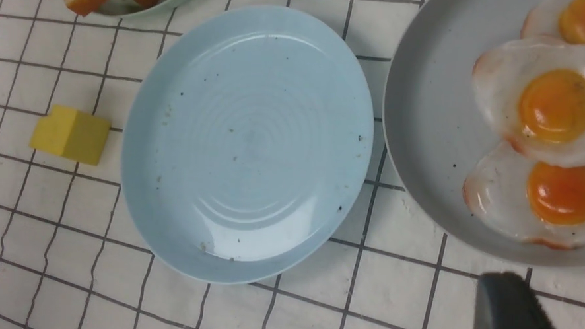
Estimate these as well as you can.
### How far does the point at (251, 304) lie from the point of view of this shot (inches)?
Around 15.3 inches.

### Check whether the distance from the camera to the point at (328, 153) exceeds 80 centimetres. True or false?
False.

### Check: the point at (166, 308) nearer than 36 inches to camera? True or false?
True.

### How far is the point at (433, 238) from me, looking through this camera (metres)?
Around 0.347 metres.

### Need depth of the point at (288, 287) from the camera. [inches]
Around 15.0 inches.

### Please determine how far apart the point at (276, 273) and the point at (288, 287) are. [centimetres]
Around 1.5 centimetres.

